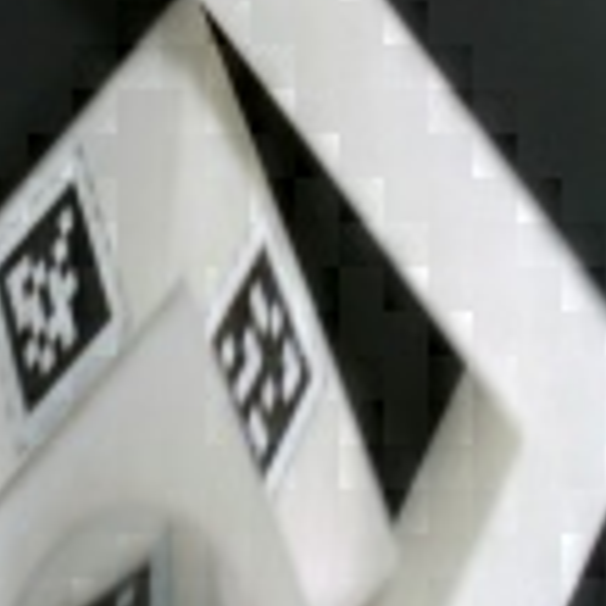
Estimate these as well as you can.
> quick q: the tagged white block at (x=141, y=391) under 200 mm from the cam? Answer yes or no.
Yes
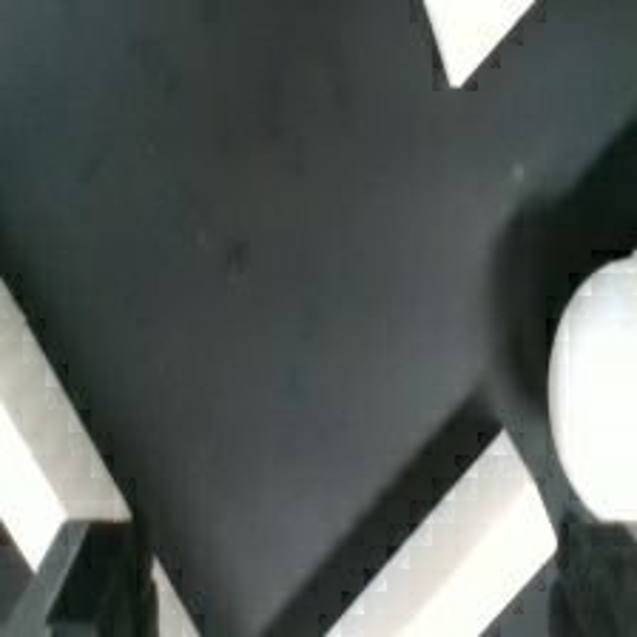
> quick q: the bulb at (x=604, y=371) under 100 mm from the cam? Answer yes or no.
No
